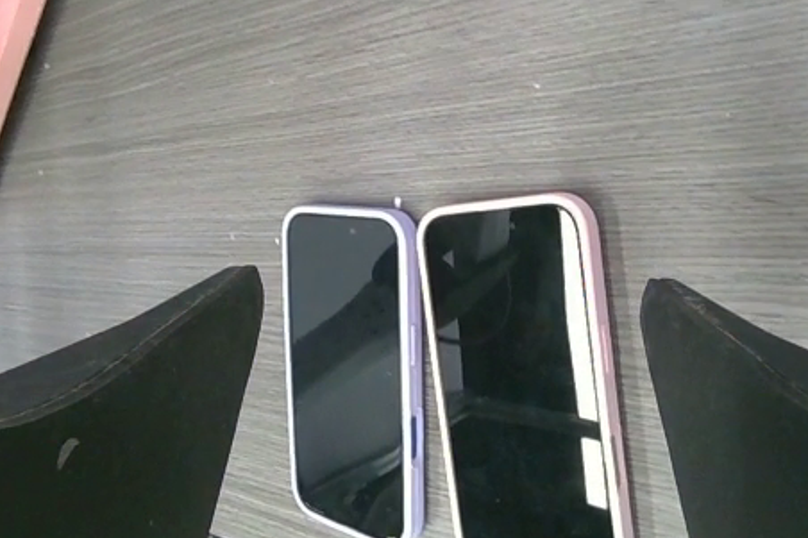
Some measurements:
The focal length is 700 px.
- How much do the fingers need to go left or right to get in line with the phone at column 353, row 295? Use a full sentence.
- For the fingers to line up with the phone at column 353, row 295, the hand should shift 4.5 centimetres left.
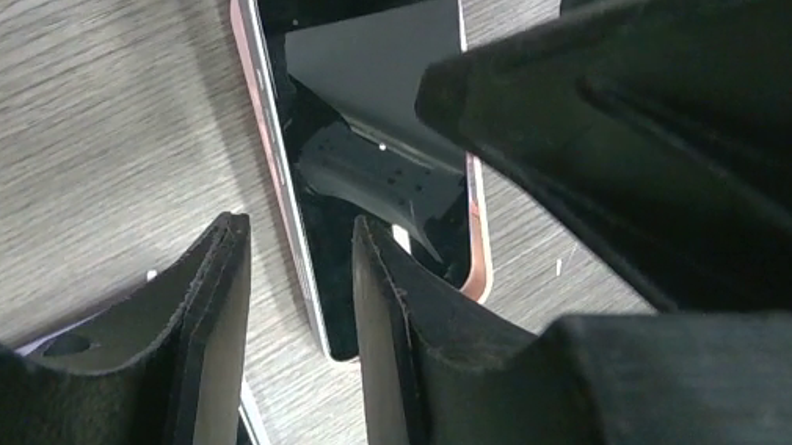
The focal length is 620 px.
- How much do the fingers need to go left or right to get in line with the phone at column 348, row 8? Use a full sentence.
- For the fingers to line up with the phone at column 348, row 8, the hand should shift 1.4 centimetres right.
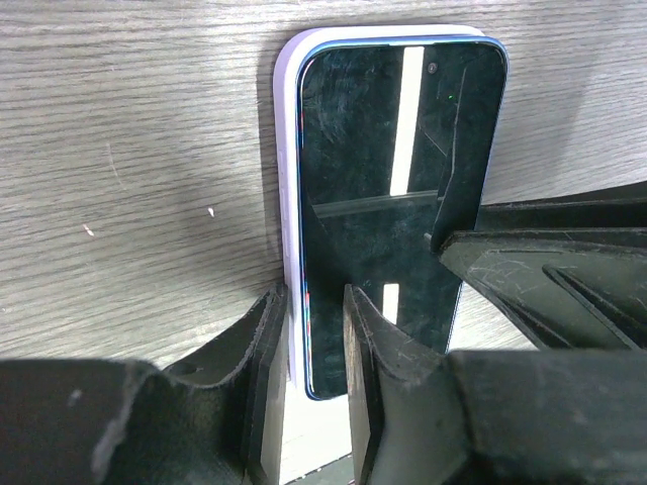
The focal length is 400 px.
- How much do the fingers need to go left or right to get in line with the phone at column 387, row 110? Use a full sentence.
- For the fingers to line up with the phone at column 387, row 110, the hand should shift 2.3 centimetres right.
